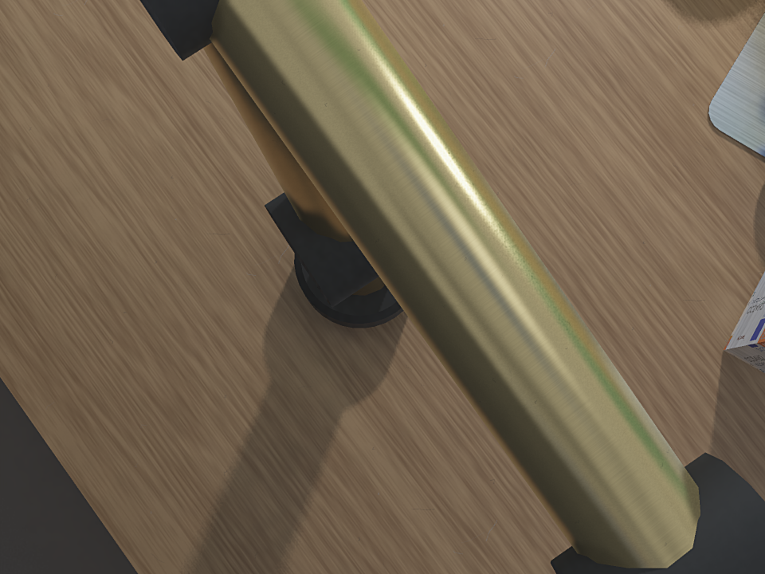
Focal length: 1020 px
Quick one: depth of the spot at pixel (750, 343) in centimetres? Leave out the unit.
=> 53.6
More than 20 centimeters between the camera and the spot at pixel (546, 349)? Write 1 for yes and 0 for no.
=> 1
Tell me how far it is between the spot at pixel (386, 301) and the spot at pixel (731, 375). Give it in centimetres. Leave out the unit.
=> 20.2
Tell me how far into the scene the spot at pixel (750, 173) sits, measured from the camera. Give it in centimetres. Leave out the unit.
=> 59.1
Give me the depth of the spot at pixel (731, 375). Give it in centimetres. Leave out the unit.
=> 57.6
Depth of the spot at pixel (535, 538) from the viewer in centimetres? Leave out the unit.
=> 56.4
the depth at the spot at pixel (358, 316) in centimetres? Leave out the unit.
=> 54.5
